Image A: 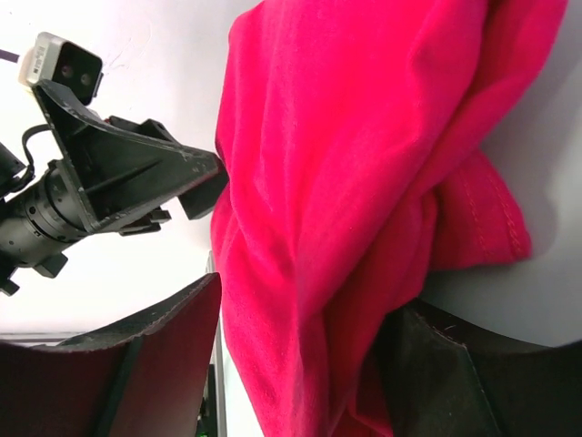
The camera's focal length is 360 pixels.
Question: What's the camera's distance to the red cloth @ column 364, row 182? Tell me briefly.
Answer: It's about 0.09 meters away.

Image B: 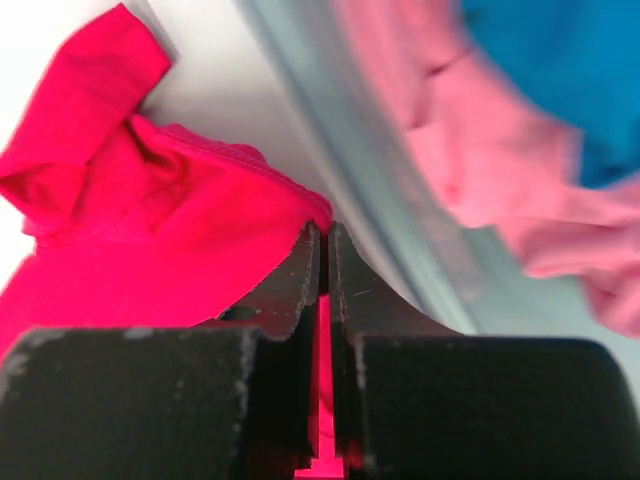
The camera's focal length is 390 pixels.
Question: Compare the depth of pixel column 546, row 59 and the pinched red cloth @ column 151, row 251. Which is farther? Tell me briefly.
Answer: The pinched red cloth @ column 151, row 251, it's more distant.

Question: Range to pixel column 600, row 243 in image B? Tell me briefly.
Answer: Depth: 0.16 meters.

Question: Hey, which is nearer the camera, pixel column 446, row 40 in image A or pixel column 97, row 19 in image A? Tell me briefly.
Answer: Pixel column 446, row 40 in image A, I think.

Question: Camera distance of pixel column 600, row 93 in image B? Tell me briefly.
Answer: Around 0.12 meters.

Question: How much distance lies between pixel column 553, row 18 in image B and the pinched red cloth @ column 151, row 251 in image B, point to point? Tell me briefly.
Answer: 0.19 meters

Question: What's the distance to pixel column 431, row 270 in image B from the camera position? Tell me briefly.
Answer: I'd estimate 0.20 meters.

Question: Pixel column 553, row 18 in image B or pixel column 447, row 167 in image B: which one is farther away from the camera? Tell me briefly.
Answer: That would be pixel column 447, row 167 in image B.

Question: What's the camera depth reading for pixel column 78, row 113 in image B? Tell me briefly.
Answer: 0.17 meters or so.

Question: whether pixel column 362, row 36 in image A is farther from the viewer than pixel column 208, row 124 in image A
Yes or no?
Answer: no

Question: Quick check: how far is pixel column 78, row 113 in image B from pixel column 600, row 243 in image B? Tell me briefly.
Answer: That's roughly 0.24 meters.

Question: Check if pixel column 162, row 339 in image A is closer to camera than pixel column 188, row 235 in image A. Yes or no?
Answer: yes

